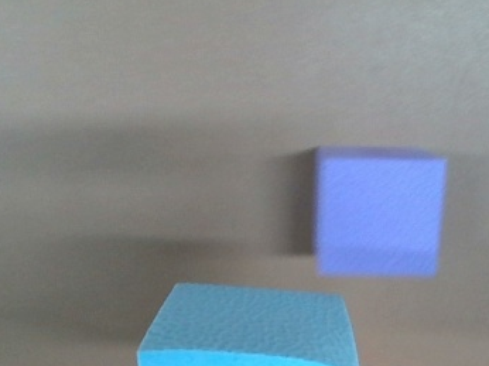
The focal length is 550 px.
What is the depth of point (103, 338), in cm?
35.9
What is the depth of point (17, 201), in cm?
33.5
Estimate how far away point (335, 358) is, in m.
0.139
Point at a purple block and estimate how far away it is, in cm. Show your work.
Position in the image: (379, 199)
Edges: (316, 210), (440, 213)
Apparent span = √((440 - 316)² + (213 - 210)²) = 124 px
Physical span ≈ 6.2 cm
Distance from the camera = focal length × physical span / apparent span = 550 × 6.2 / 124 = 27.5 cm
